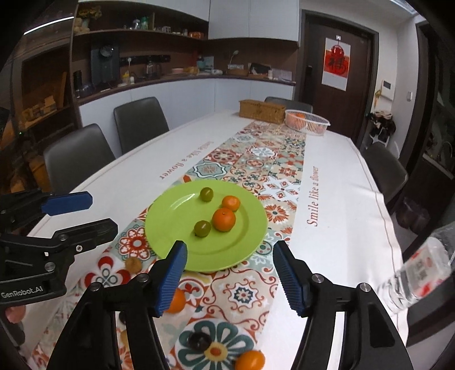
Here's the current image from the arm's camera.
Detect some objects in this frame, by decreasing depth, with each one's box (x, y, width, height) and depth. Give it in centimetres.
brown wicker basket: [227, 69, 22, 8], 164.6 cm
black coffee machine: [145, 56, 17, 23], 121.9 cm
gray chair: [264, 96, 49, 17], 105.6 cm
gray chair: [114, 97, 55, 57], 93.7 cm
brown wicker basket: [239, 99, 47, 25], 86.5 cm
white plastic basket: [285, 110, 45, 26], 76.4 cm
green cherry tomato: [200, 187, 14, 15], 34.7 cm
green plate: [145, 180, 123, 92], 32.2 cm
green cherry tomato: [194, 220, 17, 17], 27.8 cm
dark cherry tomato: [188, 332, 24, 20], 14.6 cm

